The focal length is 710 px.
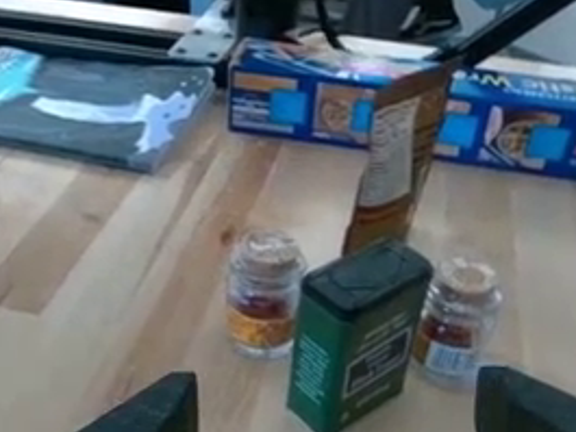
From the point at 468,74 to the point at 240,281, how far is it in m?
0.308

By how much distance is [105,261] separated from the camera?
430mm

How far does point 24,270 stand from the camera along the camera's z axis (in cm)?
41.6

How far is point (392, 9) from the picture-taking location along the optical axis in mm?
2600

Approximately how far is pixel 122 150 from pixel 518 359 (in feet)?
1.044

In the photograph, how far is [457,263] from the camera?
352mm

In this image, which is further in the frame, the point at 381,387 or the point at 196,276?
the point at 196,276

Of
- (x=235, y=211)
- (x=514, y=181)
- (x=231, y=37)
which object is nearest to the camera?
(x=235, y=211)

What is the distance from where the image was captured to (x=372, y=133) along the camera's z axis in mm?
389

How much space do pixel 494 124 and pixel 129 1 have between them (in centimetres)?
221.3

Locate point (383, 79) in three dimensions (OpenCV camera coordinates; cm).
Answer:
(7.2, -10.3, 54.8)

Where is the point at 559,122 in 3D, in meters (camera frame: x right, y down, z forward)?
(0.201, -0.069, 0.536)

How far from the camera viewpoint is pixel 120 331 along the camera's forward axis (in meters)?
0.379

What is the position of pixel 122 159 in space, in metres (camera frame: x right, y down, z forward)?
(-0.123, -0.041, 0.523)

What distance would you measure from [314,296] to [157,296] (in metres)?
0.141

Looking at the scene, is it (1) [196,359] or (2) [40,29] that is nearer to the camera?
(1) [196,359]

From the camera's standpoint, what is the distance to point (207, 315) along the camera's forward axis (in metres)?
0.394

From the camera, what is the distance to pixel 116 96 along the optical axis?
1.983ft

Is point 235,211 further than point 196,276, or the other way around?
point 235,211

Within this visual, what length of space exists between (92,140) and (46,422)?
0.273 meters

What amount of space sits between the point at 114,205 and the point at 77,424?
0.630 feet

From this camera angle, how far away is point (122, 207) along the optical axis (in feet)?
1.576

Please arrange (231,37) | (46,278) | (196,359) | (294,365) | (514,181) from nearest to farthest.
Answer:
(294,365) < (196,359) < (46,278) < (514,181) < (231,37)
